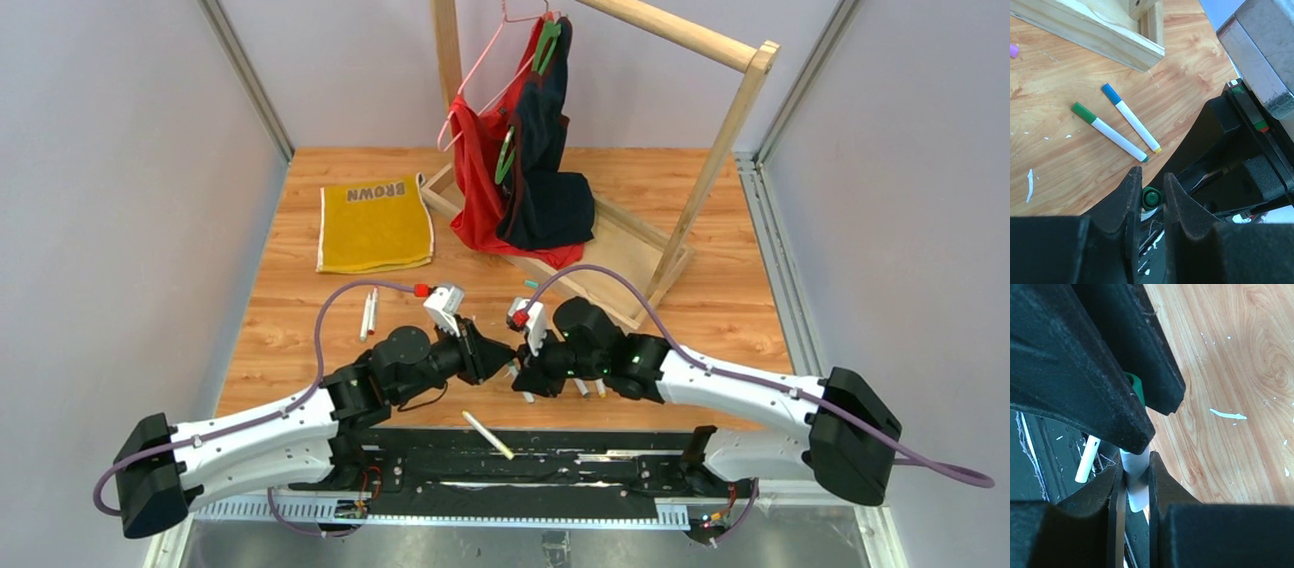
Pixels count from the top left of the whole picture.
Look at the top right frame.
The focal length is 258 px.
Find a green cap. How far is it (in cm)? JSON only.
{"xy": [1152, 197], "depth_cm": 13.3}
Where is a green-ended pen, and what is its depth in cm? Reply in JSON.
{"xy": [1109, 131], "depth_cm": 33.1}
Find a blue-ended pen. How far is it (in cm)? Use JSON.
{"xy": [1132, 117], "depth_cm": 36.2}
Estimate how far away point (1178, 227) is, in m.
0.07
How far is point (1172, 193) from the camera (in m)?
0.11
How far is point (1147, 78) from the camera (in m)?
0.42
